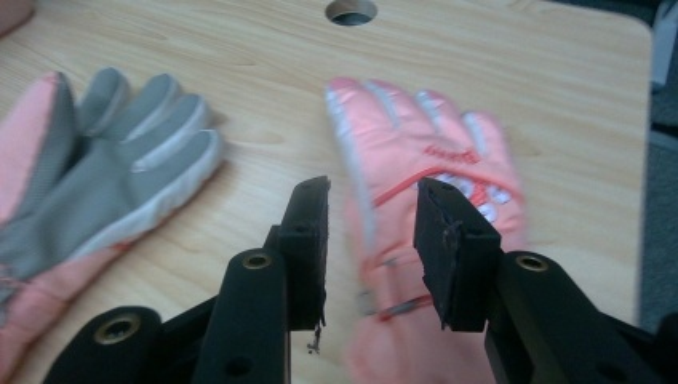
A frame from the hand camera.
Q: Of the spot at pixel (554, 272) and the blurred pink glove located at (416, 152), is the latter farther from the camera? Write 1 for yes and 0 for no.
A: 1
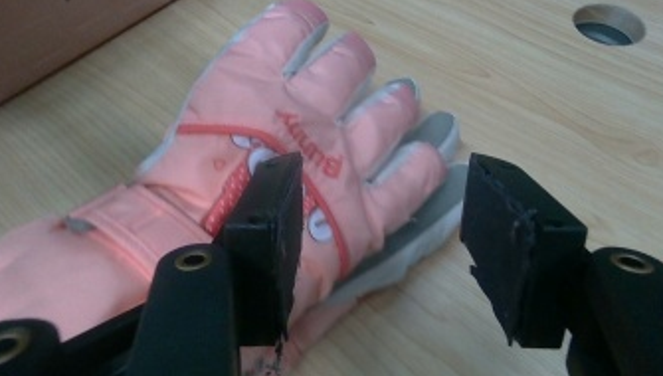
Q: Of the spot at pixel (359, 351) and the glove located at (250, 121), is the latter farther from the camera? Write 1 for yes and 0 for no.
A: 0
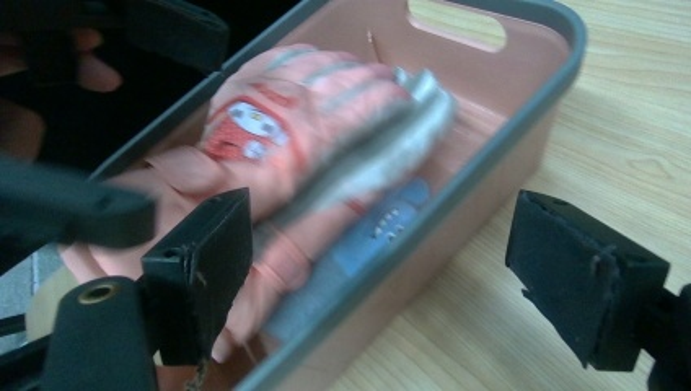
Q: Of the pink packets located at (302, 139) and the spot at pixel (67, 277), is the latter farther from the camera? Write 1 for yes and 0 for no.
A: 1
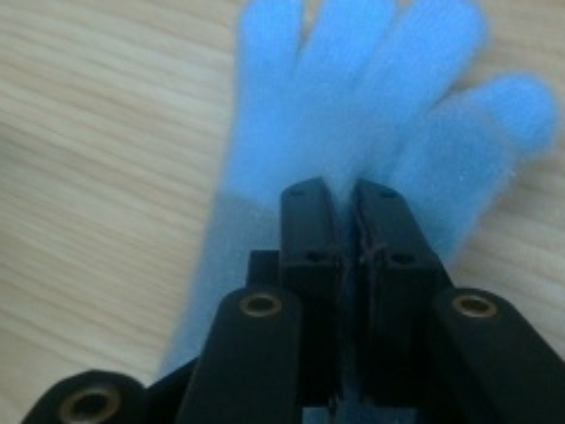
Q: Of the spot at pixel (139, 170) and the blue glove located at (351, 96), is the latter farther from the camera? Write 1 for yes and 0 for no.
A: 0
